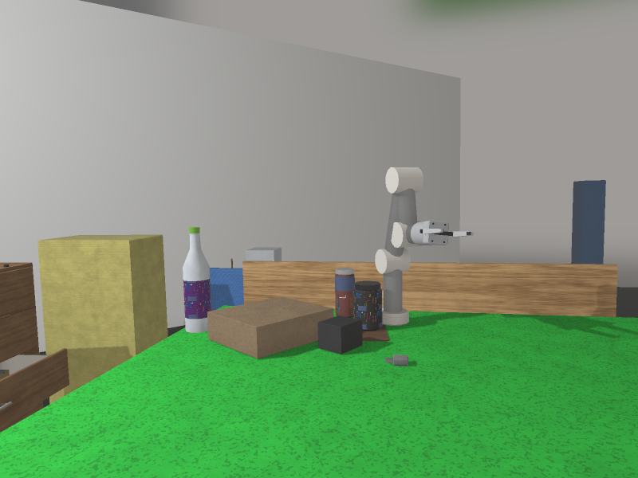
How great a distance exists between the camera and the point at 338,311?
1.530 meters

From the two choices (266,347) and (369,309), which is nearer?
(266,347)

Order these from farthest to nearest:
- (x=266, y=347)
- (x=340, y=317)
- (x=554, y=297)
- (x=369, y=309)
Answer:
1. (x=554, y=297)
2. (x=369, y=309)
3. (x=340, y=317)
4. (x=266, y=347)

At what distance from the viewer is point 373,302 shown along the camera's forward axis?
4.455 ft

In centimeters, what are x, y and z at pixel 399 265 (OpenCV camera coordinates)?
(23.2, 7.7, 141.5)

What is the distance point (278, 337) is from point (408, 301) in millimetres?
768

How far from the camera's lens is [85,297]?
244.3cm

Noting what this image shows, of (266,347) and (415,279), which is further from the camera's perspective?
(415,279)

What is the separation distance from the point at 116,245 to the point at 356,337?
1595 millimetres

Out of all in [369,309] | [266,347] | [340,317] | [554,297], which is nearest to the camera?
[266,347]

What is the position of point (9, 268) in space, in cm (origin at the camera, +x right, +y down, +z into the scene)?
(-116.0, 11.2, 182.9)

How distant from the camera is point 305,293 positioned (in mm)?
1913

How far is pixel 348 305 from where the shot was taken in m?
1.519

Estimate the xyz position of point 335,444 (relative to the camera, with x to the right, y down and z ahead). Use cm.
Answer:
(2.5, 32.1, 76.0)

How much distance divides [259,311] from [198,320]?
0.707 feet

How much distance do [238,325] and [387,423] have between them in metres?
0.505

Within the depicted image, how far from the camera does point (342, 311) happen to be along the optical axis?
152.1 cm

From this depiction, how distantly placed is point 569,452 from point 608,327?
78.6 cm

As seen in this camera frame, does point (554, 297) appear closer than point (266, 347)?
No

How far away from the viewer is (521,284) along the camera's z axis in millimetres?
1741

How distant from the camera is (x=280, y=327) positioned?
1200 mm

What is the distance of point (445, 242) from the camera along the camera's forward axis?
123.8 centimetres

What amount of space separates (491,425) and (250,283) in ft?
4.208
